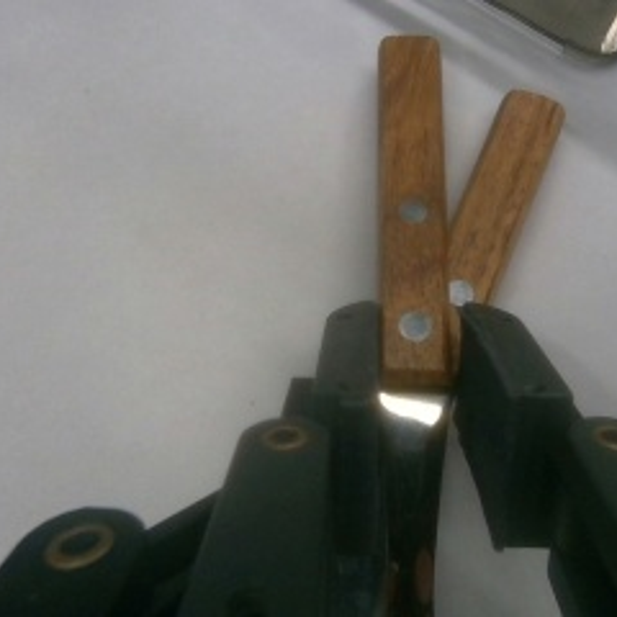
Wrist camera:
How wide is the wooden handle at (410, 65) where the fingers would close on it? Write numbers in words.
One centimetre

